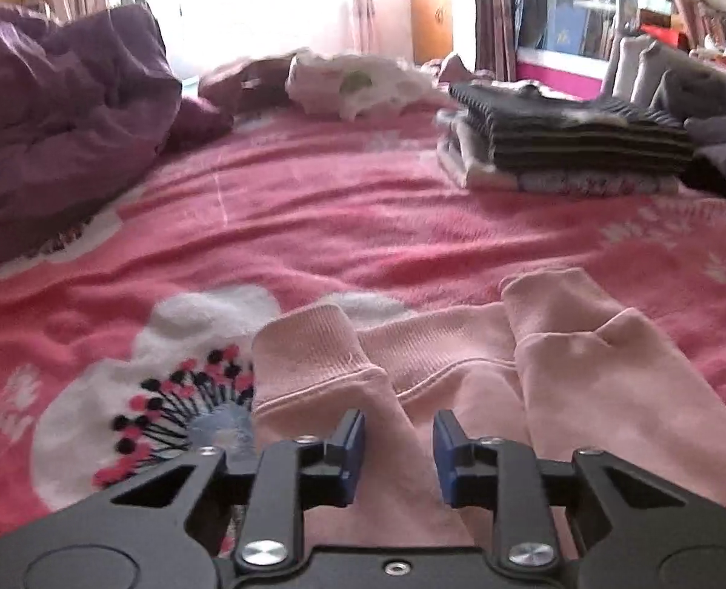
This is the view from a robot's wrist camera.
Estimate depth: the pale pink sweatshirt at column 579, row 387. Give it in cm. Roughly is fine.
16 centimetres
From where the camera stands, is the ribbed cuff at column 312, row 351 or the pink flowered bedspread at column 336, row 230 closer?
The ribbed cuff
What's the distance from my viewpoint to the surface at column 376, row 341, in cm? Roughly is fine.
21 centimetres
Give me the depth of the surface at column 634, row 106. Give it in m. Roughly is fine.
0.37 metres
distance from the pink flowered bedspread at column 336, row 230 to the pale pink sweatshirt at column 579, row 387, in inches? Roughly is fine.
8 inches
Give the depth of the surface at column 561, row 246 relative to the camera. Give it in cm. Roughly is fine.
28 centimetres
